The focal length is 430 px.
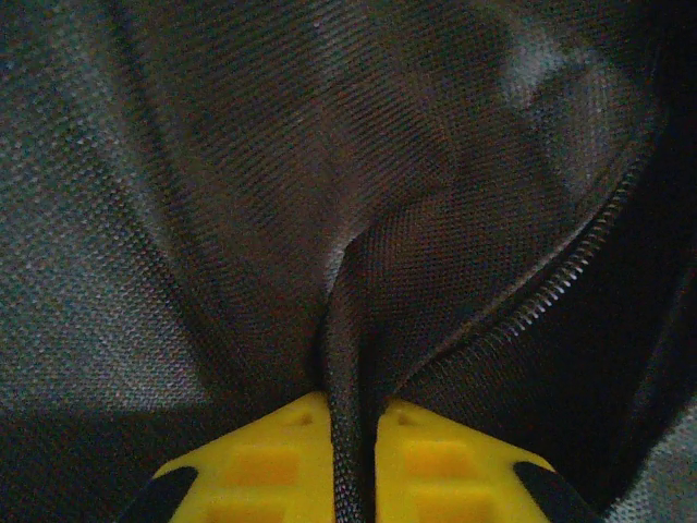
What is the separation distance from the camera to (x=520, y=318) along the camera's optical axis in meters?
0.093

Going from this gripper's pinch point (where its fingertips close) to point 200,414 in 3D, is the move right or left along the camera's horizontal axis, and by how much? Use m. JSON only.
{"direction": "left", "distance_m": 0.030}

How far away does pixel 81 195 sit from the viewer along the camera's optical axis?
6.5 cm

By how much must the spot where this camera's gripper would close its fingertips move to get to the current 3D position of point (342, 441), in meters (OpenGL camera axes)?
(-0.003, 0.003, 0.017)

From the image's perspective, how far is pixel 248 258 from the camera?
7.9 centimetres

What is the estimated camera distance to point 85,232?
0.067 meters

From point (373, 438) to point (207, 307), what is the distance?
3.8cm

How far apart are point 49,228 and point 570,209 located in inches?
3.82

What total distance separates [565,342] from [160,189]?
0.289 ft

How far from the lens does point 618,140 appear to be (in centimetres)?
9.2

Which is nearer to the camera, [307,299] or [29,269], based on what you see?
[29,269]

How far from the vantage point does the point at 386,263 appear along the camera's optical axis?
0.090m

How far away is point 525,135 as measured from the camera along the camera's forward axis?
88 millimetres

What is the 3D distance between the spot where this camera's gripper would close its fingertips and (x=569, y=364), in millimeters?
48

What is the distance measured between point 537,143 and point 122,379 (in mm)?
92

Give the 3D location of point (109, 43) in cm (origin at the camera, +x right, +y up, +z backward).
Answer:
(-3.5, 3.2, -6.1)

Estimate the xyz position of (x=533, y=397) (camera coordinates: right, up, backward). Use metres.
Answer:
(0.040, -0.030, -0.094)

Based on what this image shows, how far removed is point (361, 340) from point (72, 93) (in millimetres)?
65

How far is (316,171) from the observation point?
0.260 ft

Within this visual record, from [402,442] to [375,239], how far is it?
39 millimetres

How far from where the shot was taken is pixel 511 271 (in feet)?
0.295

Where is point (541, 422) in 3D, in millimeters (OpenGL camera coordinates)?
(42, -35, -93)

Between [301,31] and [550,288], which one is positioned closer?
[301,31]
